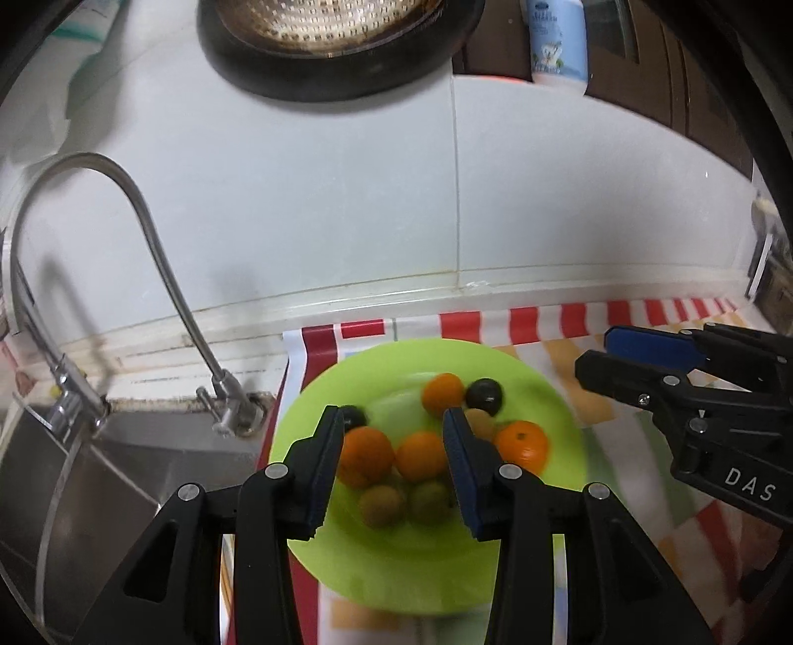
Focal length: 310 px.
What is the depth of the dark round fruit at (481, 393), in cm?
23.1
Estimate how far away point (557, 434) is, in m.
0.188
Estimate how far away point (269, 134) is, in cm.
19.3
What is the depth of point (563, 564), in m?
0.127
